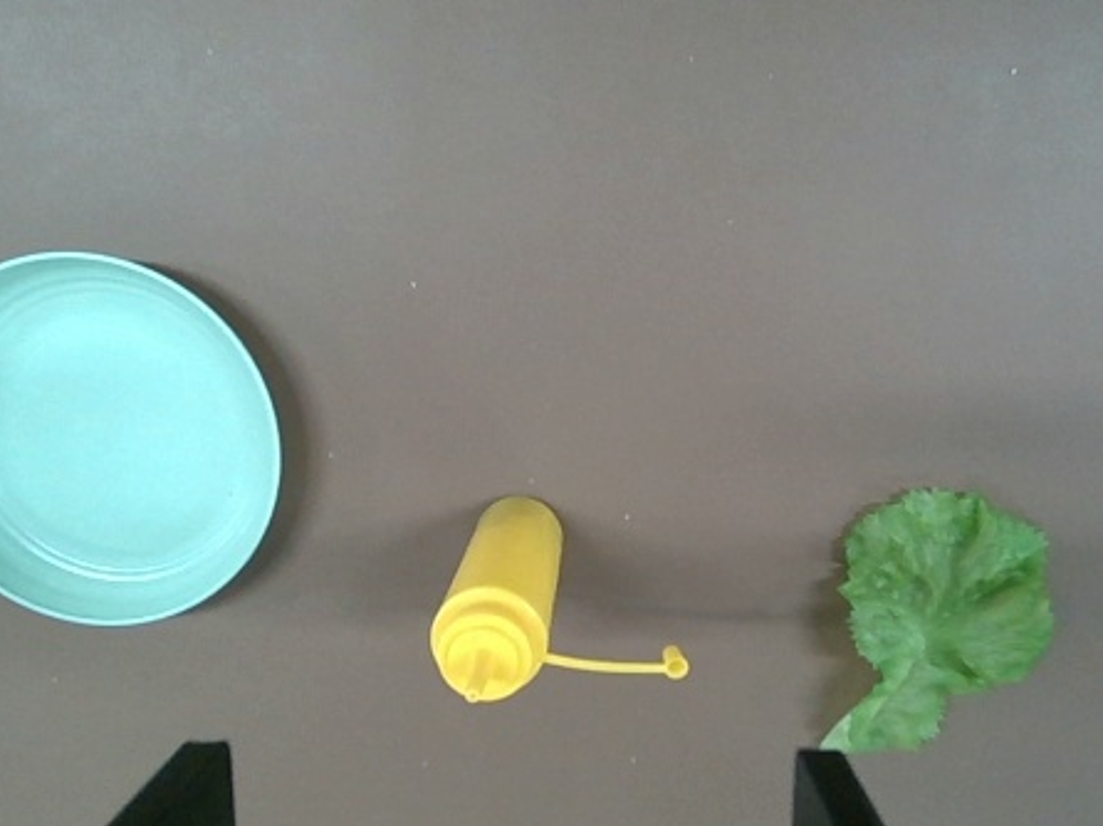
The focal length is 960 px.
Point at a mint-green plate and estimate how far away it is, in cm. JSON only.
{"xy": [92, 448], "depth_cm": 50.8}
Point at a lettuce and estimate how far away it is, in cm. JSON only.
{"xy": [943, 589], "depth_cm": 51.6}
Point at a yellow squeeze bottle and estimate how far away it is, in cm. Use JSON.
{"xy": [493, 621], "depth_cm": 37.3}
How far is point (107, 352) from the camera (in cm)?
49.5
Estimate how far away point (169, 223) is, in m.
0.49
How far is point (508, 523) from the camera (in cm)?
47.2
